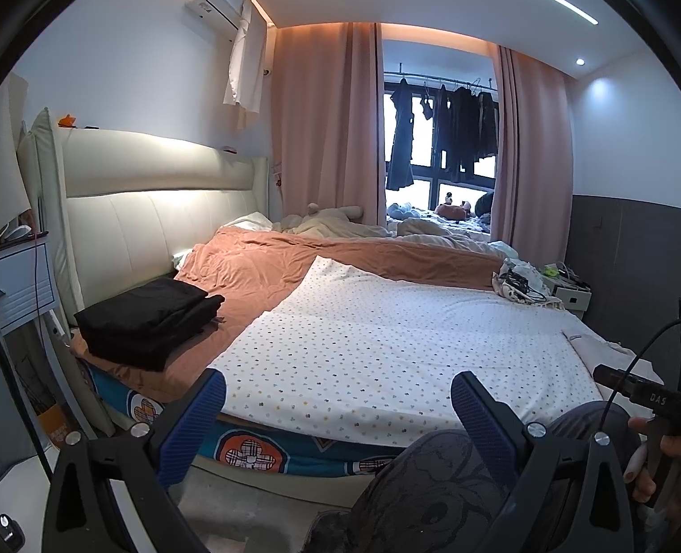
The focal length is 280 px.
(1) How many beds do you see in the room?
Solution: One bed.
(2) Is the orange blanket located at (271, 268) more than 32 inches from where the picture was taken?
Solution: Yes
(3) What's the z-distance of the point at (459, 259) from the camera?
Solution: 49.3 inches
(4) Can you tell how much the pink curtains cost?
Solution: No, I can't tell their price.
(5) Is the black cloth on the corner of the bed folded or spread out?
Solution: It's folded.
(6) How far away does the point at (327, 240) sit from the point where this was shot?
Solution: 53.1 inches
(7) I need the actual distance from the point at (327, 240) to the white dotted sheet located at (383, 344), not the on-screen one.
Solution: 31.2 inches
